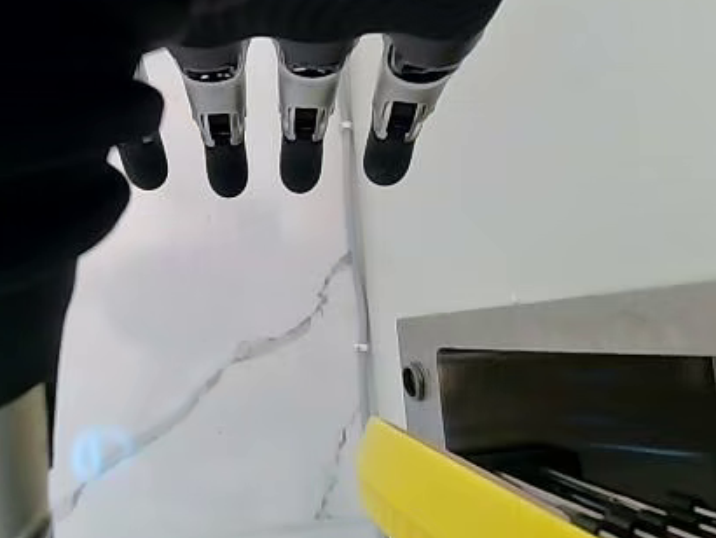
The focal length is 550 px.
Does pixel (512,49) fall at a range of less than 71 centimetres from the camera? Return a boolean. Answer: True
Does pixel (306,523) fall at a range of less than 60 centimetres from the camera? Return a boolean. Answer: True
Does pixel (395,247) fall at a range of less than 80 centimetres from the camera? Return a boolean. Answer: True
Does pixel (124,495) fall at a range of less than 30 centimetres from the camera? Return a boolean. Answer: False
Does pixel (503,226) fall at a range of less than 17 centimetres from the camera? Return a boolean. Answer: False
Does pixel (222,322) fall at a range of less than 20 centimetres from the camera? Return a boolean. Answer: False
